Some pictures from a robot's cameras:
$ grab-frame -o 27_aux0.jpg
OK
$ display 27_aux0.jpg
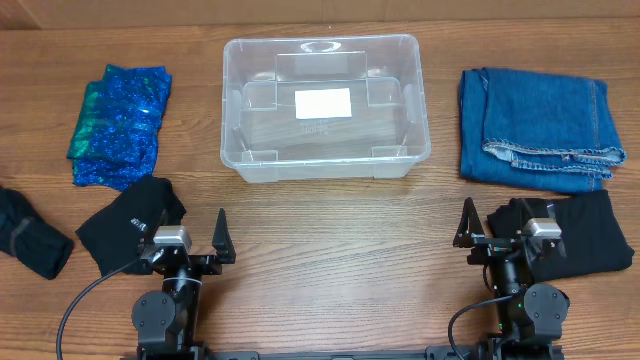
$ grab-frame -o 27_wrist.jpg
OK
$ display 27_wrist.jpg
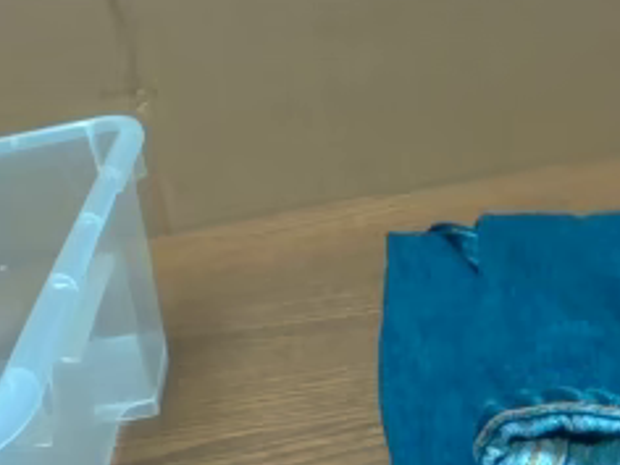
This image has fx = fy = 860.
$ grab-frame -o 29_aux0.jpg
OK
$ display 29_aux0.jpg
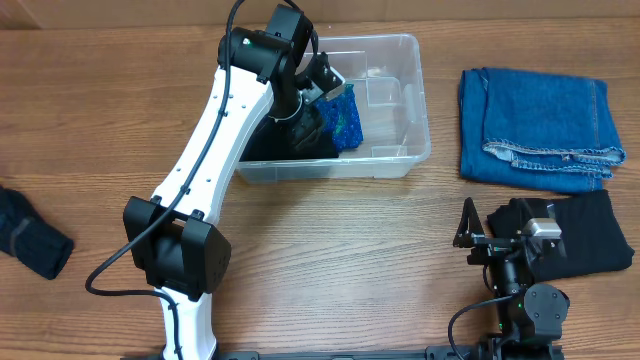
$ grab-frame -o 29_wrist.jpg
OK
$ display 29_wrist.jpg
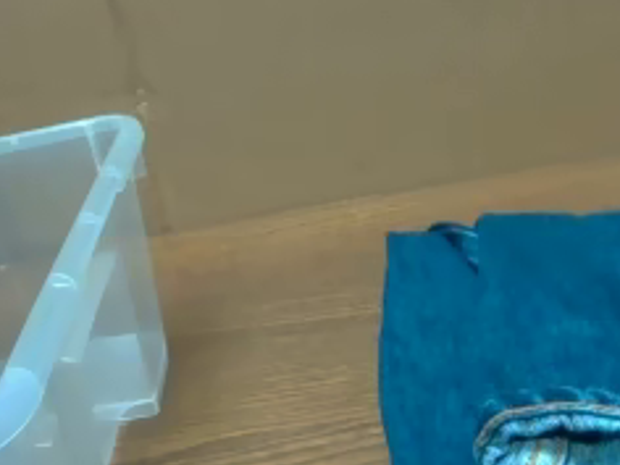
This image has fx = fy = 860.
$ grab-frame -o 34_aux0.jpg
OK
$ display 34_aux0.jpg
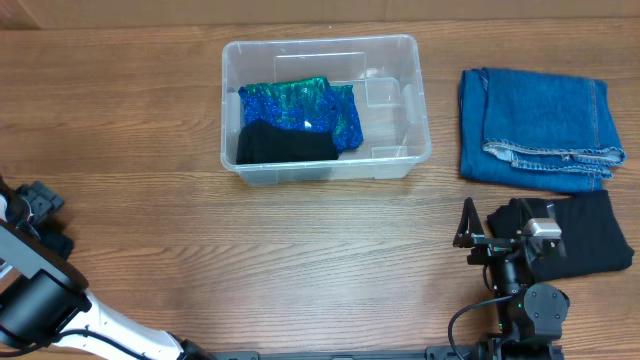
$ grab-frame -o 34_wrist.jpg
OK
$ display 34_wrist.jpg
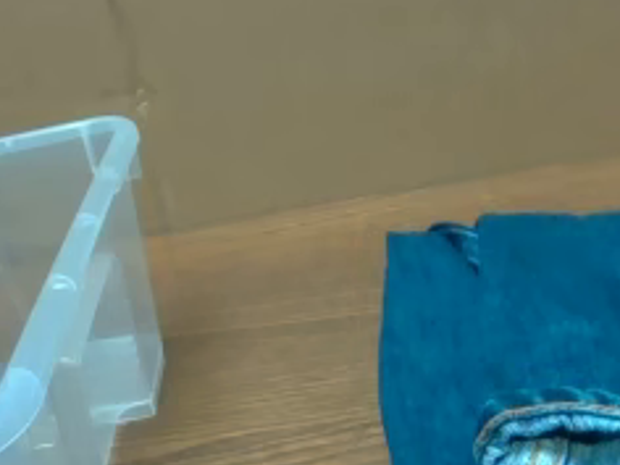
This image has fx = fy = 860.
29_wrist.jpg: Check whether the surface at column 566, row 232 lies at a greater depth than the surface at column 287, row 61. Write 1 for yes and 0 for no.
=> 0
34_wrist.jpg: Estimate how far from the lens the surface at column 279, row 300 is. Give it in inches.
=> about 20.3 in
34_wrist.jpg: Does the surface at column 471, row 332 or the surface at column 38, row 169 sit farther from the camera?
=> the surface at column 38, row 169
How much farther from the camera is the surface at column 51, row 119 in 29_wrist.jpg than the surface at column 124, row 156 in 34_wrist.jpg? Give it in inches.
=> 8.1 in
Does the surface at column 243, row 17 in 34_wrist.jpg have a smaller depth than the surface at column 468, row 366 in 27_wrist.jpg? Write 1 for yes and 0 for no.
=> 0
